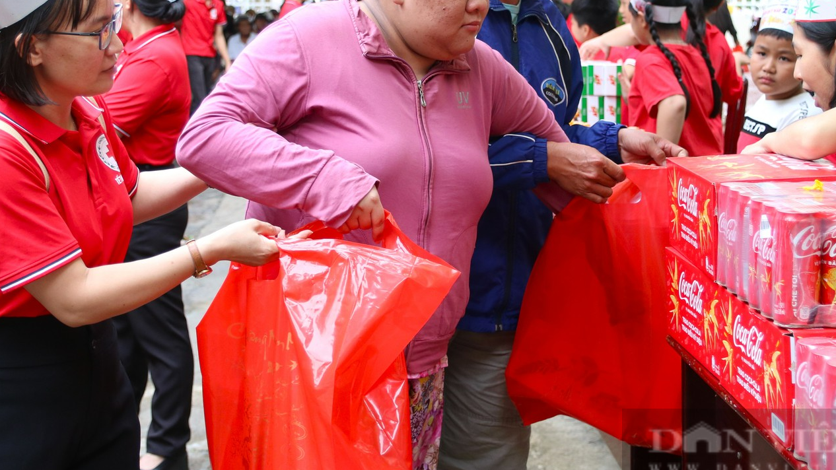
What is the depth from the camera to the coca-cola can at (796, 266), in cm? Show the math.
Edges: (791, 207), (787, 325)
Physical size across the view: about 18.6 cm
Size in pixels = sqrt((791 - 787)^2 + (325 - 207)^2) = 118 px
Focal length: about 1010 px
Depth = focal length * physical size / size in pixels = 1010 * 18.6 / 118 = 159.2 cm
